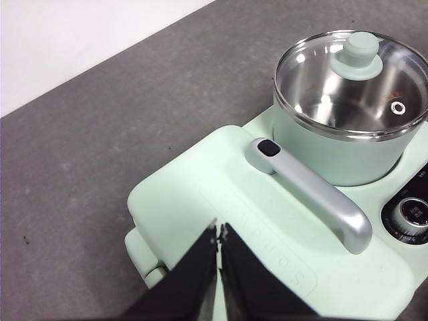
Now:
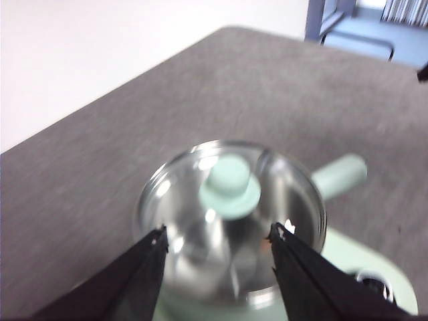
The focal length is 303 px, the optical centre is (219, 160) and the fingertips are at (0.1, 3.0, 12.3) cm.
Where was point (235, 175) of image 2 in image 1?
[369, 43]
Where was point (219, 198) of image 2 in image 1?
[346, 66]
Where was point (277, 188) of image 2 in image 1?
[389, 76]
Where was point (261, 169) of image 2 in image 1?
[380, 55]
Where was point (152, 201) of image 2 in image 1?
[285, 69]
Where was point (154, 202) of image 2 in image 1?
[285, 72]
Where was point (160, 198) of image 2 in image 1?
[290, 70]
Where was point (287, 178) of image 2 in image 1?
[403, 64]
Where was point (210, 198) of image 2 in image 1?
[338, 66]
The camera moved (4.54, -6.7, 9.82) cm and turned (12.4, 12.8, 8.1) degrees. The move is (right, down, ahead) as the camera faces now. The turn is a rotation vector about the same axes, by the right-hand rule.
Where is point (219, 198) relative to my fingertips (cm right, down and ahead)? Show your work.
In image 1: (346, 66)
Lens distortion: small
Corrected for the turn = (346, 66) rotated by (-12.4, -12.8, -8.1) degrees = (260, 127)
Parallax in y = 127 - 198 = -71 px
Pixels from centre = 127 - 160 = -33 px
Depth = (focal length * move down - pixels from centre * move ahead) / parallax = (303 * (-6.7) - (-33) * 9.82) / (-71) = (-2030.1 - (-324.06)) / (-71) = -1706.04 / (-71) = 24.0 cm
Right of the camera = (x - centre x) * depth / focal length = (219 - 219) * 24.0 / 303 = 0.0 cm
Down from the camera = (y - centre y) * depth / focal length = (198 - 160) * 24.0 / 303 = 3.0 cm
Offset = (right, down, depth) - fingertips = (0.0, 3.0, 24.0) - (0.1, 3.0, 12.3) = (-0.1, 0.0, 11.7) cm
Would the fingertips close on that exact spot? no
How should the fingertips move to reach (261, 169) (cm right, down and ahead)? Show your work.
In image 1: (380, 55)
Lens distortion: small
Corrected for the turn = (380, 55) rotated by (-12.4, -12.8, -8.1) degrees = (286, 115)
Parallax in y = 115 - 169 = -54 px
Pixels from centre = 115 - 160 = -45 px
Depth = (focal length * move down - pixels from centre * move ahead) / parallax = (303 * (-6.7) - (-45) * 9.82) / (-54) = (-2030.1 - (-441.9)) / (-54) = -1588.2 / (-54) = 29.4 cm
Right of the camera = (x - centre x) * depth / focal length = (261 - 219) * 29.4 / 303 = 4.1 cm
Down from the camera = (y - centre y) * depth / focal length = (169 - 160) * 29.4 / 303 = 0.9 cm
Offset = (right, down, depth) - fingertips = (4.1, 0.9, 29.4) - (0.1, 3.0, 12.3) = (4.0, -2.1, 17.1) cm
Would the fingertips close on that exact spot? no
